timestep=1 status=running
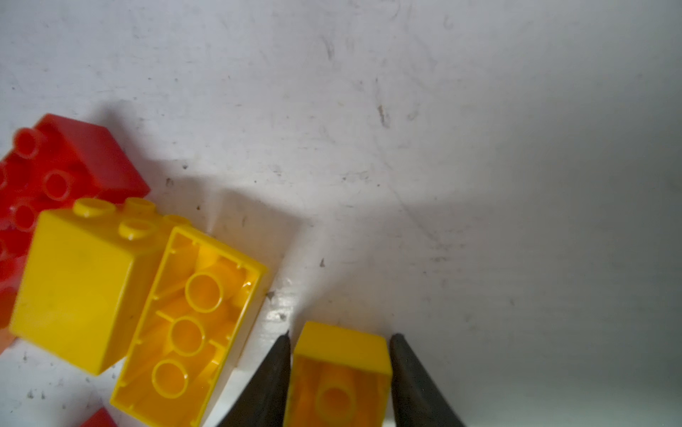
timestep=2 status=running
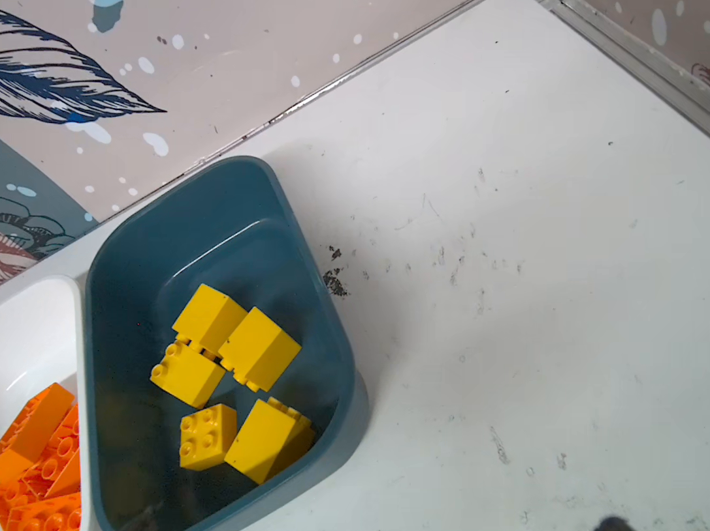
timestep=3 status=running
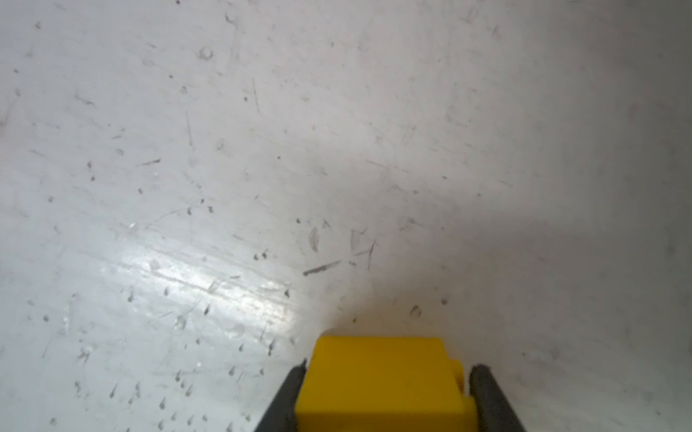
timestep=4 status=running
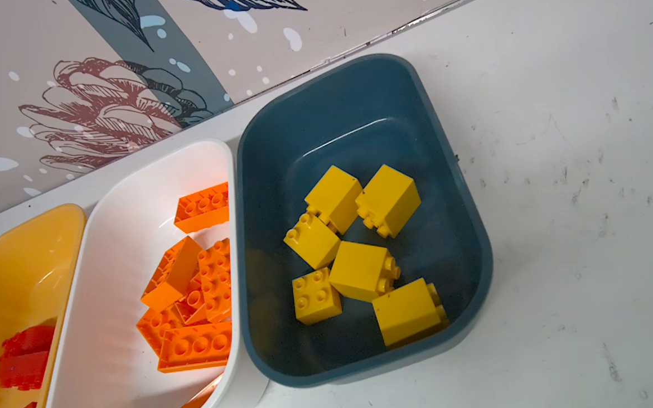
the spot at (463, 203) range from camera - 228 mm
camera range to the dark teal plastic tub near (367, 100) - 358 mm
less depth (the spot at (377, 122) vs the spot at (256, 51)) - the spot at (377, 122)
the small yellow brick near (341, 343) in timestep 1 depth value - 86 mm
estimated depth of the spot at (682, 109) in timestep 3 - 90 mm
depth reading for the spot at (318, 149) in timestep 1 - 94 mm
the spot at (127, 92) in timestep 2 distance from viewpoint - 458 mm
